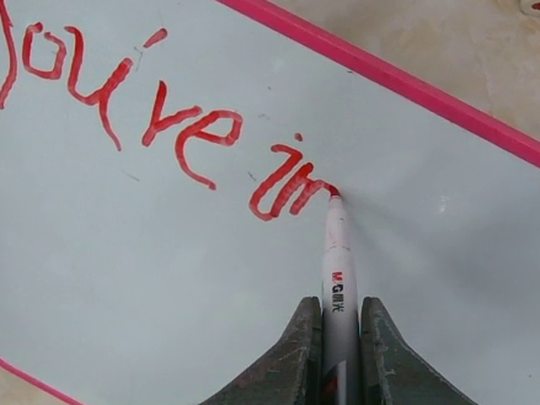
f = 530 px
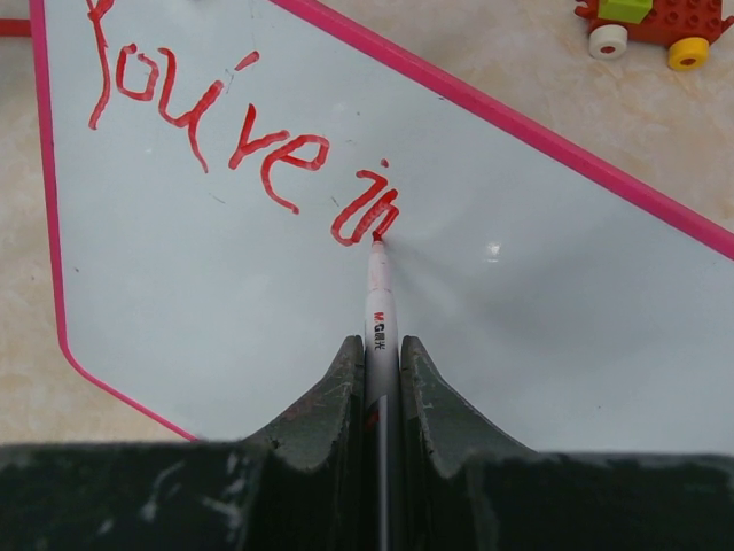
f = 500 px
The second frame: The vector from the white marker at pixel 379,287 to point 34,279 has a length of 32.7 centimeters.
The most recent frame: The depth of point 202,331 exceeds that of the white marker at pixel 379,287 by 10.1 centimeters.
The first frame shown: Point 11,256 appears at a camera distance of 29.1 centimeters.
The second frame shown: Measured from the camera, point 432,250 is 18.3 centimeters away.
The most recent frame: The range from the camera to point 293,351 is 24.5 centimeters.
